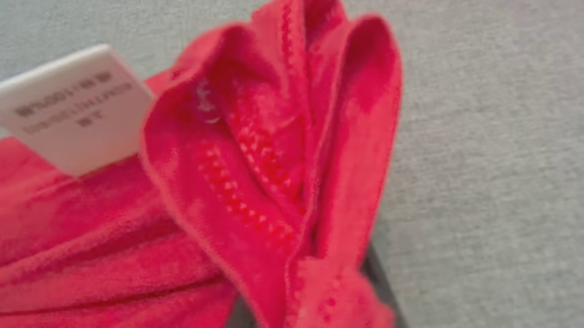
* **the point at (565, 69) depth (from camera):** 0.165 metres.
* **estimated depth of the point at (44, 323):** 0.119 metres.
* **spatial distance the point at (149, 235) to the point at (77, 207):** 0.020 metres.
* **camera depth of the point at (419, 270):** 0.130 metres.
